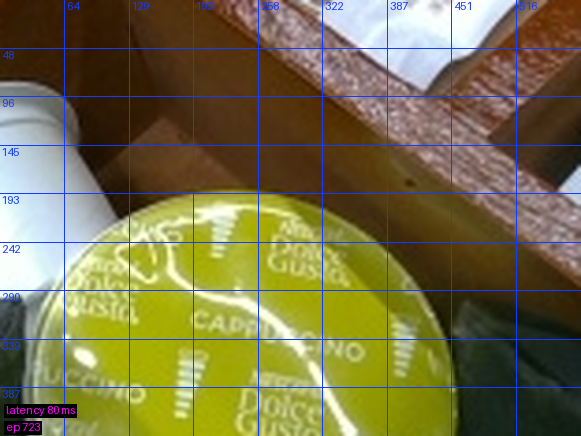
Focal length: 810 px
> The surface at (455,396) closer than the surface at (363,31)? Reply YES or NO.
YES
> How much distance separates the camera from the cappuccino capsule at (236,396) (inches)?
approx. 3.3 inches
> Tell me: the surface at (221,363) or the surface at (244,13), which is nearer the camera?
the surface at (221,363)
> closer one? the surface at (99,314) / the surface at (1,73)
the surface at (99,314)
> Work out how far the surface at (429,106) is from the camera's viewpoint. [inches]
approx. 3.9 inches
